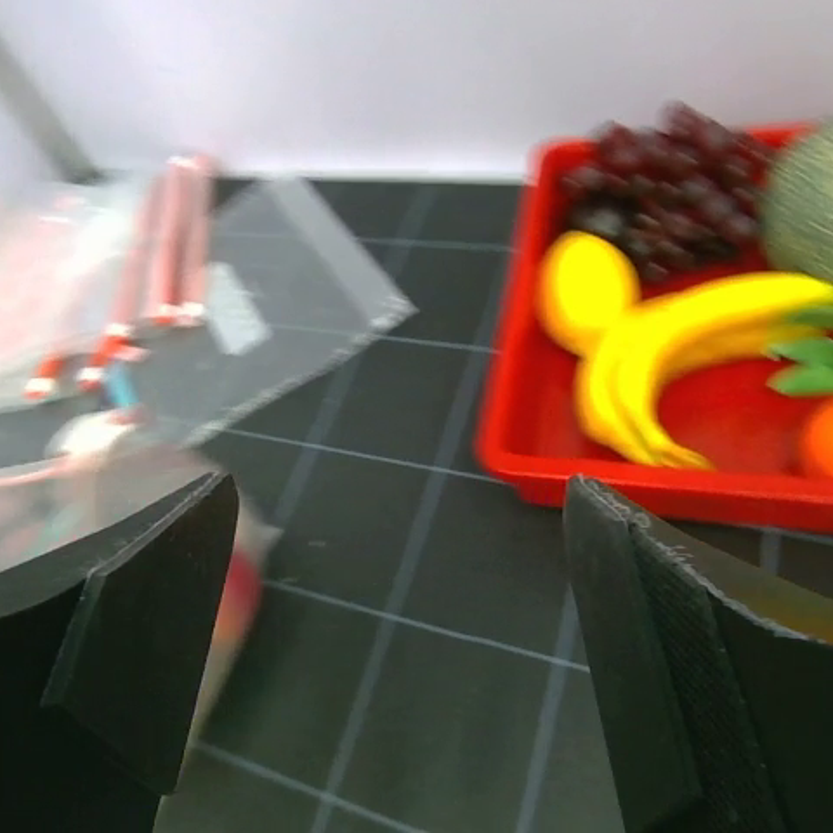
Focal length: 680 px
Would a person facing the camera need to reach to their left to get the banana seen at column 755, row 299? yes
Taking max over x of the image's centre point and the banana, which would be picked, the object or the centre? the object
